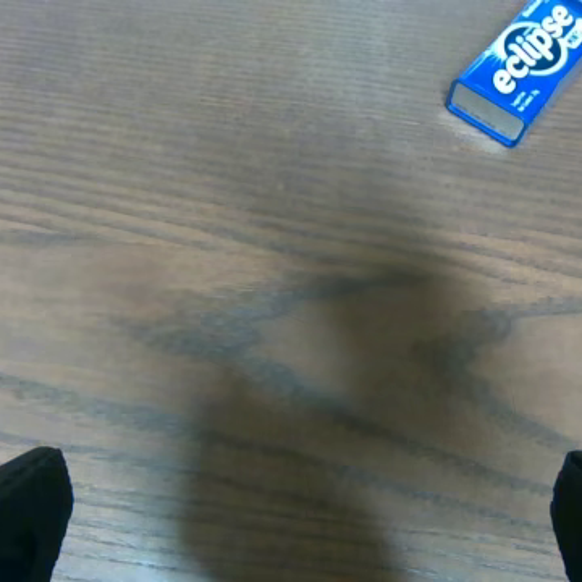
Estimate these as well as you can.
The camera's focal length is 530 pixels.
**Give the depth of the blue Eclipse gum pack relative to the camera. A rough figure will do.**
about 23 cm

**Give me the side offset to the blue Eclipse gum pack, measured from the fingertips. A rough figure will do.**
right: 8 cm

